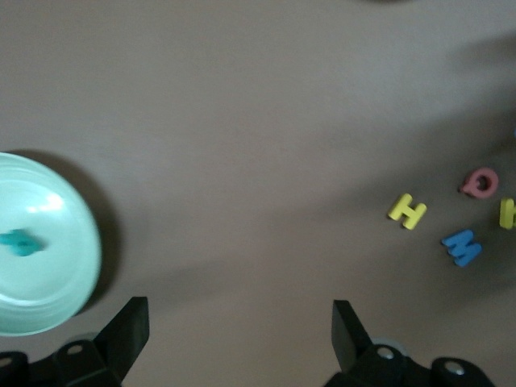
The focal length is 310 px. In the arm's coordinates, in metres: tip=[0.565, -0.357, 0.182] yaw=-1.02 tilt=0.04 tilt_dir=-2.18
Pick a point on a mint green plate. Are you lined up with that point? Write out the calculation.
Mint green plate: pixel (47, 280)
Where the gripper would land: (248, 231)
Error right in the image ≈ -0.227 m
Error up in the image ≈ -0.049 m
Image right, in the arm's axes = (cos(yaw), sin(yaw)) = (cos(-1.02), sin(-1.02)) = (0.523, -0.852)
Image up, in the arm's axes = (-sin(yaw), cos(yaw)) = (0.852, 0.523)
Move = error right × image right + error up × image up = -0.227 × (0.523, -0.852) + (-0.049) × (0.852, 0.523) = (-0.160, 0.168) m
Goal = tip + move = (0.565, -0.357) + (-0.160, 0.168) = (0.405, -0.189) m
Distance to move = √((-0.160)² + 0.168²) = 0.232 m
Lined up (within 0.02 m)? 0.232 ≥ 0.02, so no
